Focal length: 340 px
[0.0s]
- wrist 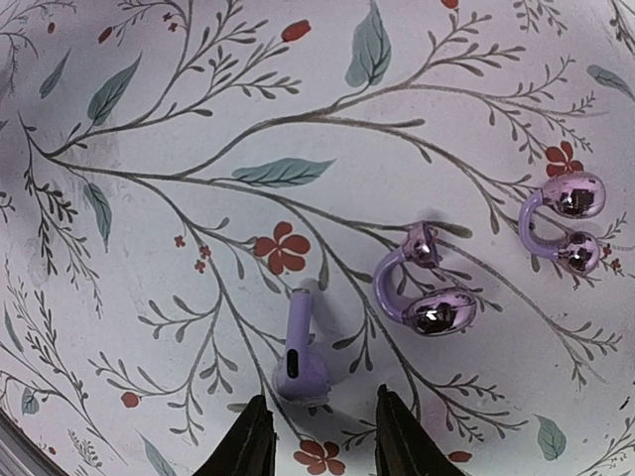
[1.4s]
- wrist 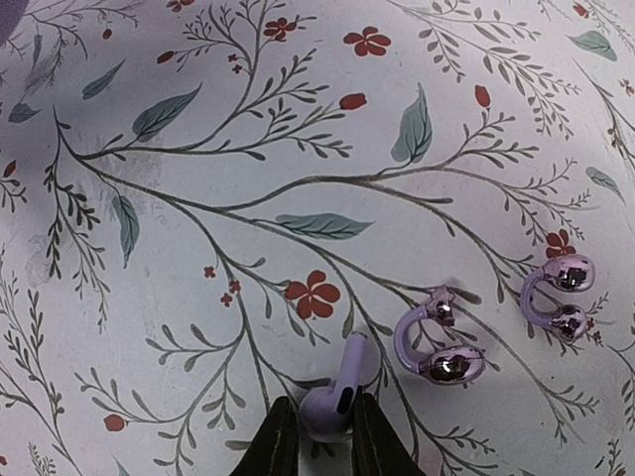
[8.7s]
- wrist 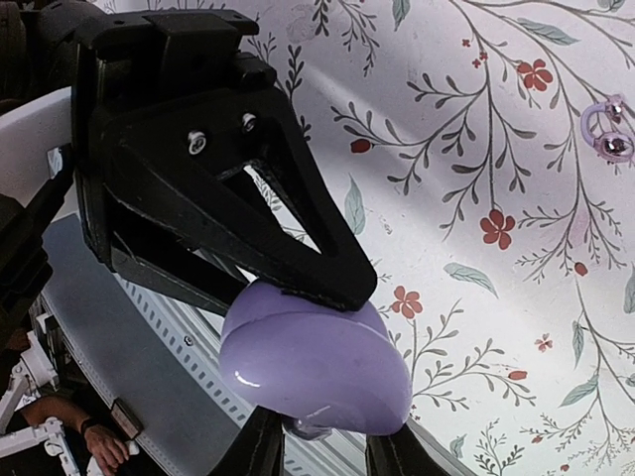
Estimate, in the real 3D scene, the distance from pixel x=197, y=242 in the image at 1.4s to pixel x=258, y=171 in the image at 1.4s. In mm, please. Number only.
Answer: 31
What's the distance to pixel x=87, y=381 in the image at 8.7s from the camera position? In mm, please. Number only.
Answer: 613
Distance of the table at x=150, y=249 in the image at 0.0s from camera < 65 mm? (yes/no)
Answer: no
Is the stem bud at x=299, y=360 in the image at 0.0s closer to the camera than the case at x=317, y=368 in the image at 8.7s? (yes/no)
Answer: no
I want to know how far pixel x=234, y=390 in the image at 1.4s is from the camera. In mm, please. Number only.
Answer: 98
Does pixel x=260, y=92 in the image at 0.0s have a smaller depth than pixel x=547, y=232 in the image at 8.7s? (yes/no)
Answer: yes
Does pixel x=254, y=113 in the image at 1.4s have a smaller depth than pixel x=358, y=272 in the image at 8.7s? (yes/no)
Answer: no
